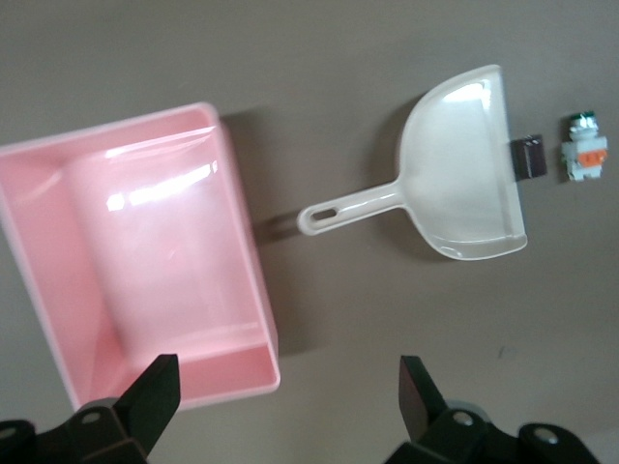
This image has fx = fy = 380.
In the image, the sideways direction away from the beige dustpan at 465,165 for the gripper is left.
Moving the pink bin at 246,251 over to the beige dustpan at 465,165 requires a horizontal shift in the frame to the right.
Vertical direction in the photo, the beige dustpan at 465,165 to the pink bin at 246,251: down.
